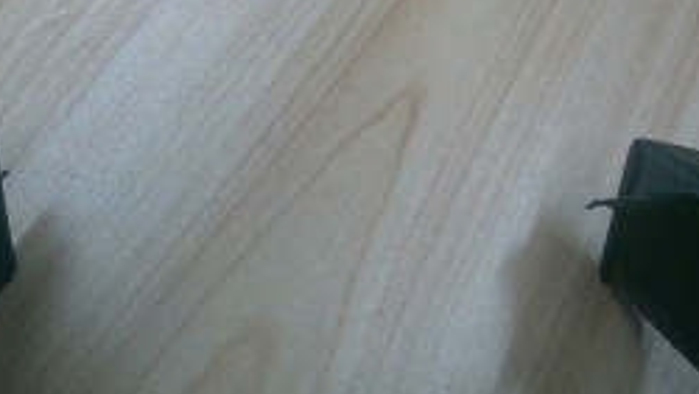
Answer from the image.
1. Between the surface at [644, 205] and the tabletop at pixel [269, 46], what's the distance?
About 6.5 cm.
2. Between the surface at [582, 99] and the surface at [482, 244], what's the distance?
About 3.5 cm.
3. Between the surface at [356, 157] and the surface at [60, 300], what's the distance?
About 5.3 cm.
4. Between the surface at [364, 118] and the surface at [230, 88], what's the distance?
About 2.4 cm.
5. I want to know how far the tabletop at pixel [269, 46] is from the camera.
Maybe 11.0 cm.
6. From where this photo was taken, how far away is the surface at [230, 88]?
10.6 cm.
